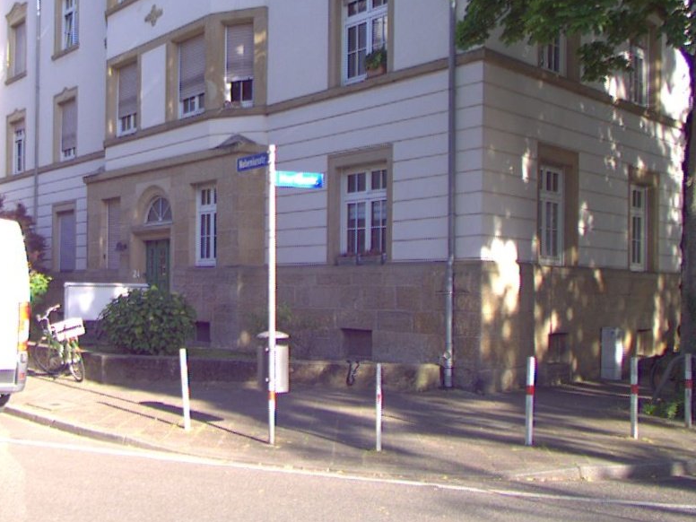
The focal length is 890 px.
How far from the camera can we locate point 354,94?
53.9 ft

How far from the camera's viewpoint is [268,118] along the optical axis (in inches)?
712

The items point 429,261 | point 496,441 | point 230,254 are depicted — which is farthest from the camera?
point 230,254

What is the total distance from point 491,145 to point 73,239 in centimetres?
1401

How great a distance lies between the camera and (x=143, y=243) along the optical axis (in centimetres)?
2051

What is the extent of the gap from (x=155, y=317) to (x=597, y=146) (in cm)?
855

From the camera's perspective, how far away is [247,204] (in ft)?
58.3

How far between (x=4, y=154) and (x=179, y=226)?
12.1 metres

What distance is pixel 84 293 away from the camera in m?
17.4

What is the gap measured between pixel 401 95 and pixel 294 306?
4.34 metres

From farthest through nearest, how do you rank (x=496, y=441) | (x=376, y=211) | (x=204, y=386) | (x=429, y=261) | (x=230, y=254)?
1. (x=230, y=254)
2. (x=376, y=211)
3. (x=429, y=261)
4. (x=204, y=386)
5. (x=496, y=441)

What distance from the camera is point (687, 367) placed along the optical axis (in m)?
13.2

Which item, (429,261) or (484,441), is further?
(429,261)

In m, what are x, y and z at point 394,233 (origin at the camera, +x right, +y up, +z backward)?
(0.72, 0.45, -15.67)

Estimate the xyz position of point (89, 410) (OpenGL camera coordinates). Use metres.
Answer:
(-3.20, -1.81, -10.78)

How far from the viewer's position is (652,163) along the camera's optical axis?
19.7 m

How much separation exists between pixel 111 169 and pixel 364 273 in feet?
26.9

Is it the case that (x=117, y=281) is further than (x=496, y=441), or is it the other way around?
(x=117, y=281)

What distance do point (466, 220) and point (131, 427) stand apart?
695 centimetres

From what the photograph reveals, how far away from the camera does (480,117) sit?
47.6 ft

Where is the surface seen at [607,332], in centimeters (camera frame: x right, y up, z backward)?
(454, -126, -1768)

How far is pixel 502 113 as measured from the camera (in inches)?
585
